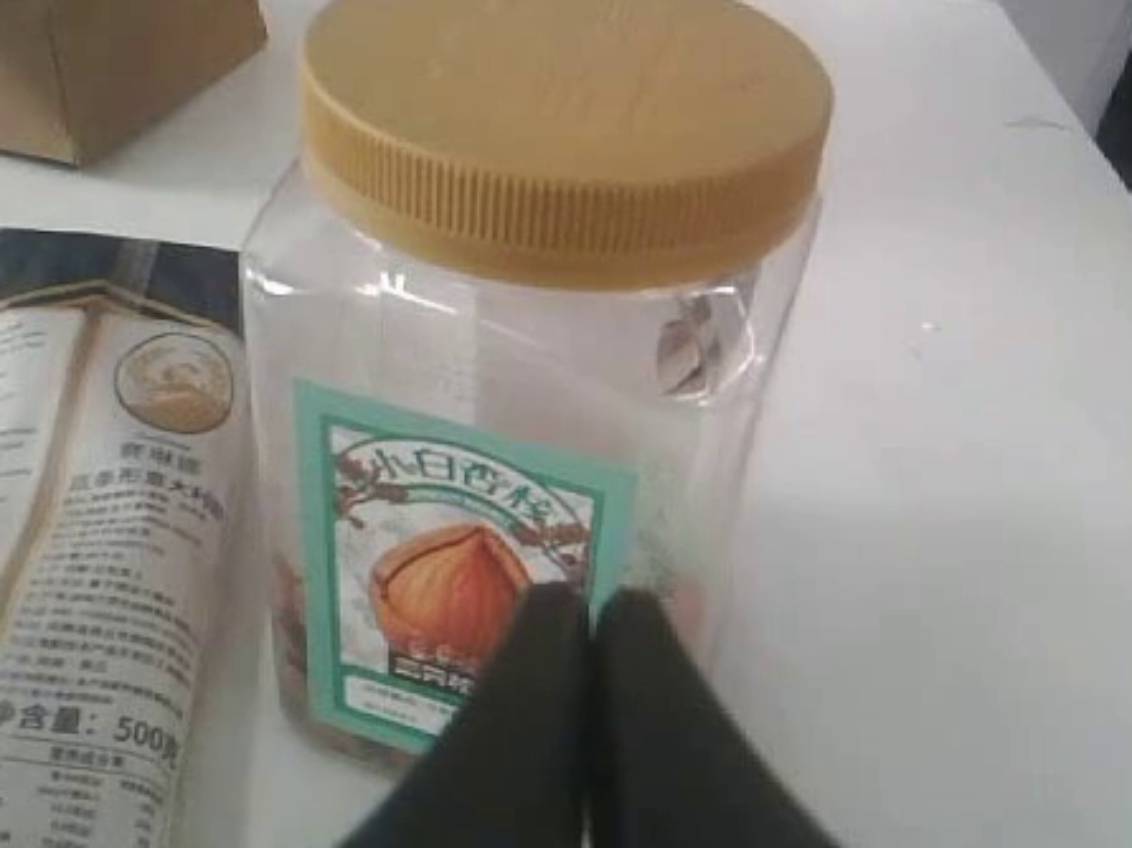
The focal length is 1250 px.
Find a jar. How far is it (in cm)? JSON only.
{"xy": [521, 267], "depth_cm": 17.7}
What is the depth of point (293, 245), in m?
0.200
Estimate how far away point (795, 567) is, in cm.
34.8
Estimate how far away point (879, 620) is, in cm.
33.4
